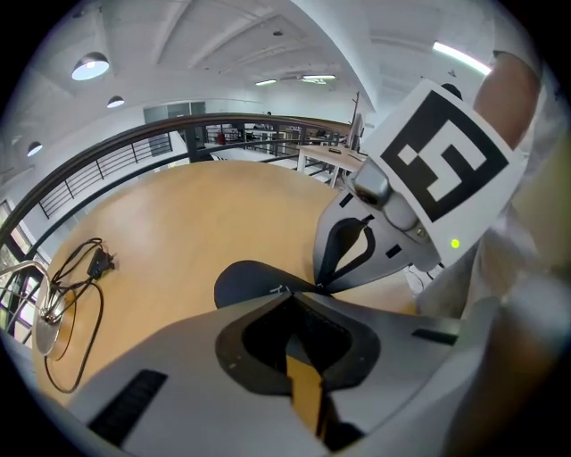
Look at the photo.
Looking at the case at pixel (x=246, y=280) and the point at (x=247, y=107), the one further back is the point at (x=247, y=107).
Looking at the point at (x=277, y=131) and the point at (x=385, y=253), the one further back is the point at (x=277, y=131).
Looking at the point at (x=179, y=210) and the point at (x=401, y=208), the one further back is the point at (x=179, y=210).
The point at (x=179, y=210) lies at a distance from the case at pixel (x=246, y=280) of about 271mm.
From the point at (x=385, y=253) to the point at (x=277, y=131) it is 3981mm.
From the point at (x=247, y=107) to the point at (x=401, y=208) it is 6779mm.
